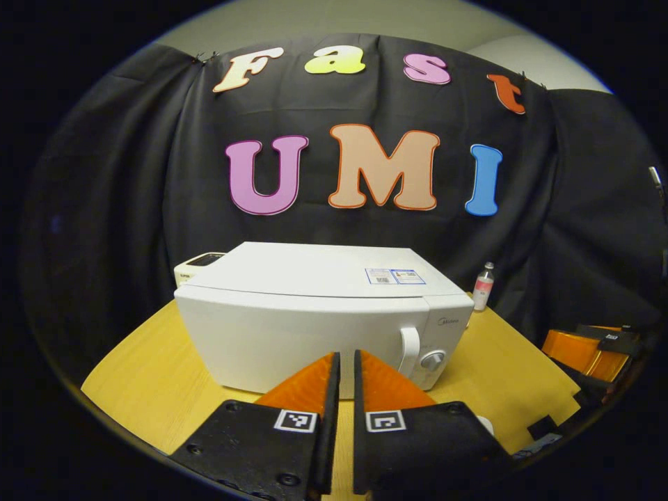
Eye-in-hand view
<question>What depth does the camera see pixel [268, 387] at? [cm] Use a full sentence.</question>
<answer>From the lens, pixel [268, 387] is about 29.1 cm away.</answer>
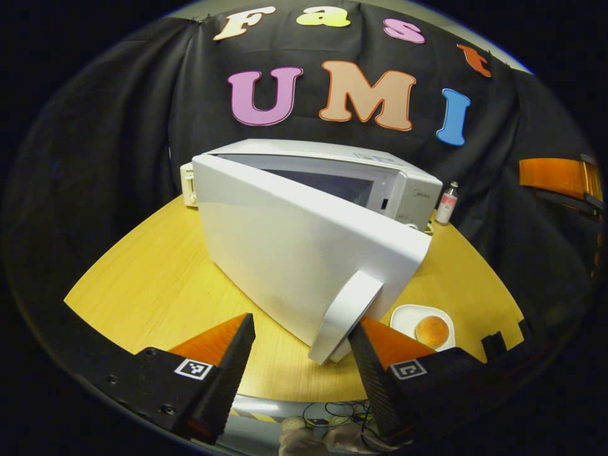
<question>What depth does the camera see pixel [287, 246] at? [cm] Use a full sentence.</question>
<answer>From the lens, pixel [287, 246] is about 17.4 cm away.</answer>
